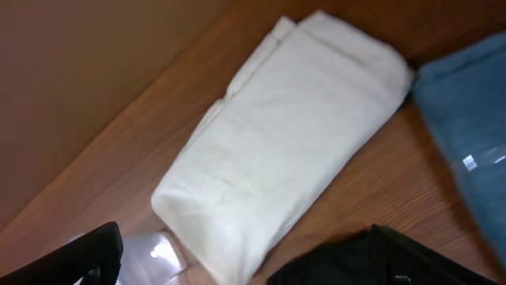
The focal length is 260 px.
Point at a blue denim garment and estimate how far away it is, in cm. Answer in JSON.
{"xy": [459, 89], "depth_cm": 25.4}
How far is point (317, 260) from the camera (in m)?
0.279
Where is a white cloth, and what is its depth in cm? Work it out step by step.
Pixel: (317, 90)
Edges: (184, 243), (364, 34)
Size in pixels = √((364 - 184)² + (243 - 34)²) = 276 px
True size ≈ 33.2 cm
Distance from the camera = focal length · true size / size in pixels = 260 · 33.2 / 276 = 31.3 cm
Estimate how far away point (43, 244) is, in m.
0.463
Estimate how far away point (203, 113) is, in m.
0.390
